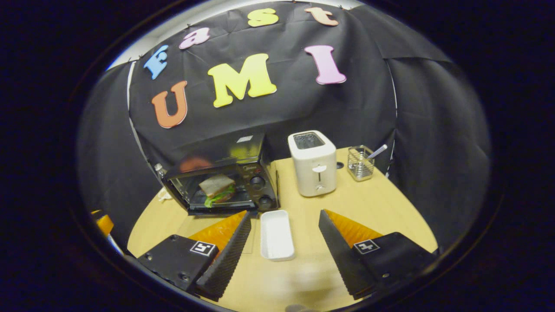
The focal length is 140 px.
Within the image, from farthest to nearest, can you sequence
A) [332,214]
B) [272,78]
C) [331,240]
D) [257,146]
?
[272,78]
[257,146]
[332,214]
[331,240]

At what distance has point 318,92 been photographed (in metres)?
0.58

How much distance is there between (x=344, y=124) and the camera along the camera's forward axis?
634mm

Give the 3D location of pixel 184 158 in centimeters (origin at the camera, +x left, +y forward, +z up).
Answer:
(33.9, 41.2, 0.3)

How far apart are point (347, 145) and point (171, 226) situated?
922 mm

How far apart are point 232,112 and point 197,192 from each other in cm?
46.4

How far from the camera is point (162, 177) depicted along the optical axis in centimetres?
31.3

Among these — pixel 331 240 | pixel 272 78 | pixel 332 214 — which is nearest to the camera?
pixel 331 240

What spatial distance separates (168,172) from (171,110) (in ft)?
1.91

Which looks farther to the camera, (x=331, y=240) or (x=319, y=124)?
(x=319, y=124)

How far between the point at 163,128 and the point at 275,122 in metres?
0.76

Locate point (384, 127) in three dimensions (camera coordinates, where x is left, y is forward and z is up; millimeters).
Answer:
(-608, 614, 210)

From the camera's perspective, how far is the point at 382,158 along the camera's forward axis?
0.71 metres

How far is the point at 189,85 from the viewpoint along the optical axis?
0.56 meters

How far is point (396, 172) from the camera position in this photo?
664 millimetres

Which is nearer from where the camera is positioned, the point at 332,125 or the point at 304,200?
the point at 304,200

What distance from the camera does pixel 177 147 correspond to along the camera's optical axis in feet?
2.39

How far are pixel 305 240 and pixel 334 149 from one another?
27.1 cm

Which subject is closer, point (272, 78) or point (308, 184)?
point (308, 184)

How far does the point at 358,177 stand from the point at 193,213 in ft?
1.85

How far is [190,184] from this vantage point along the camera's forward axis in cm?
41.4

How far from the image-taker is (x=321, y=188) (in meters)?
0.38

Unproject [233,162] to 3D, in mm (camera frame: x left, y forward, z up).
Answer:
(102, 300, -7)
